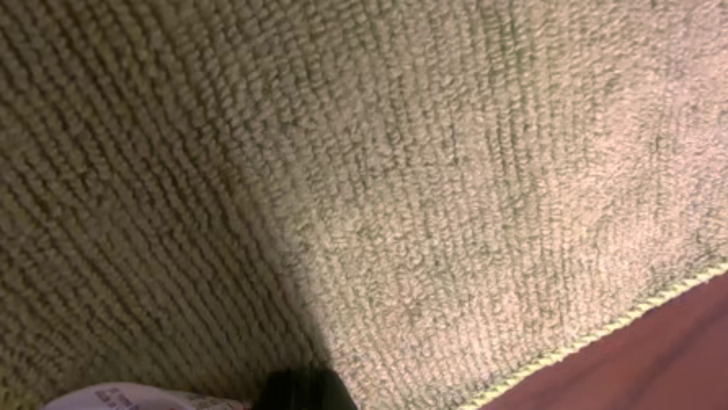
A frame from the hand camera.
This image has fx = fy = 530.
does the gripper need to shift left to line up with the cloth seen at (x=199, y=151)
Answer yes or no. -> yes
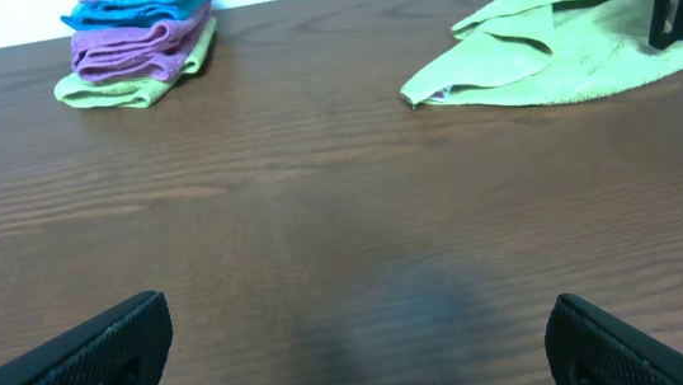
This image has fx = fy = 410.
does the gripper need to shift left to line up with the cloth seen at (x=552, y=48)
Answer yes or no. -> no
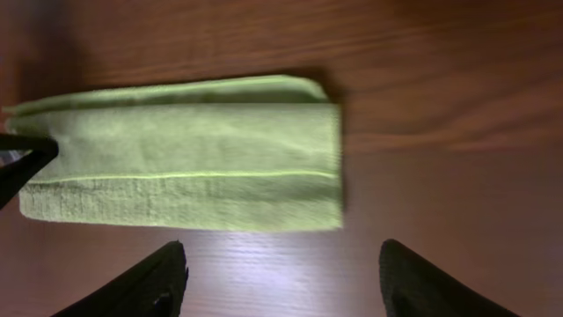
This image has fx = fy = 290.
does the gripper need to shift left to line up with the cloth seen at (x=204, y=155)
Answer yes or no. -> yes
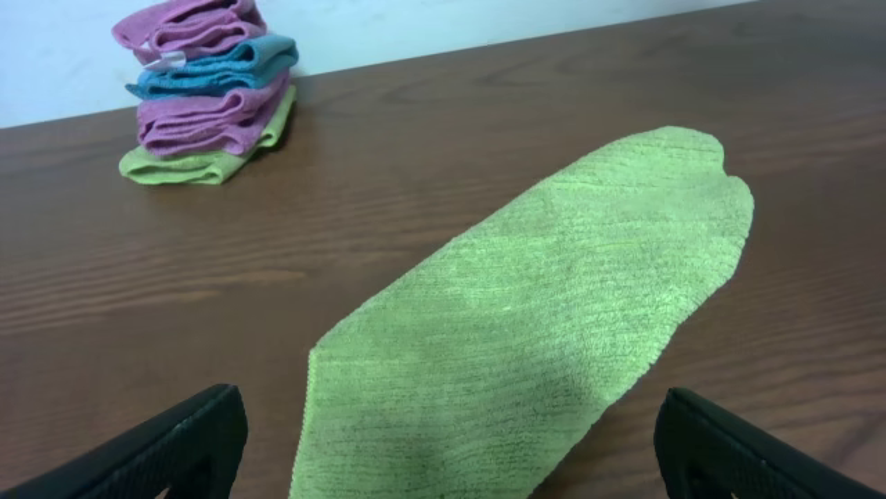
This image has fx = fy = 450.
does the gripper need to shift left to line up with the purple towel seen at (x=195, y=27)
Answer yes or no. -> yes
